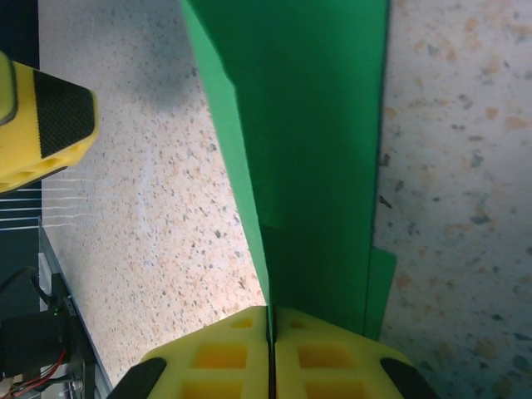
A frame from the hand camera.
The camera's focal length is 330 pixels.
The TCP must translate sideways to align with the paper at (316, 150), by 12 mm right.
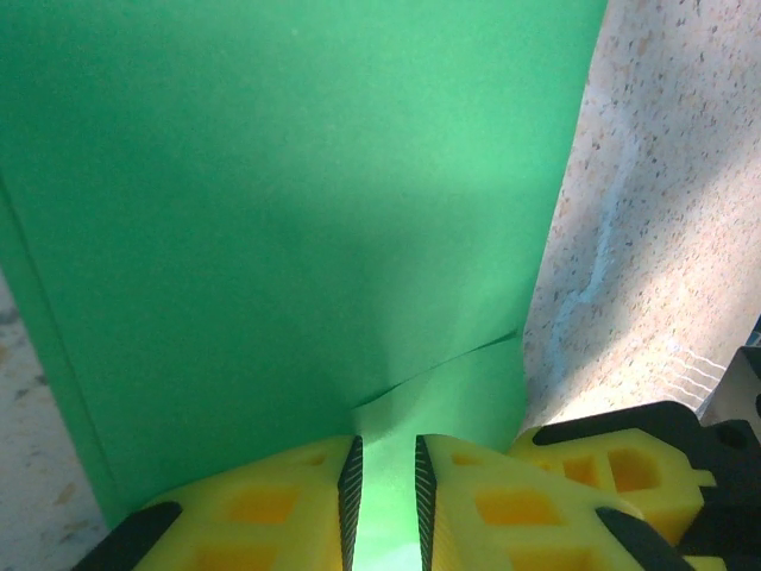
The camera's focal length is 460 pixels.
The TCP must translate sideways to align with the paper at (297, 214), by 13 mm left.
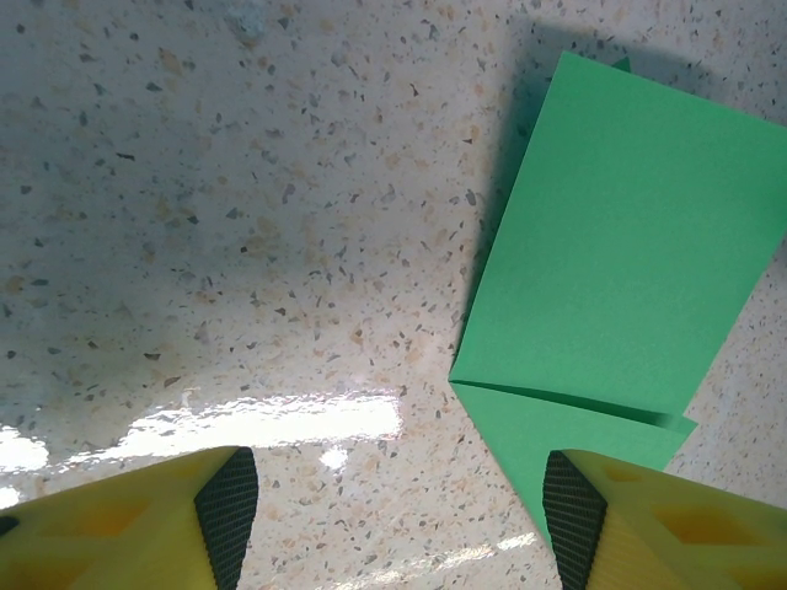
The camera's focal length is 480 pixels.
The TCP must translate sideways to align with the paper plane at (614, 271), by 66 mm right.
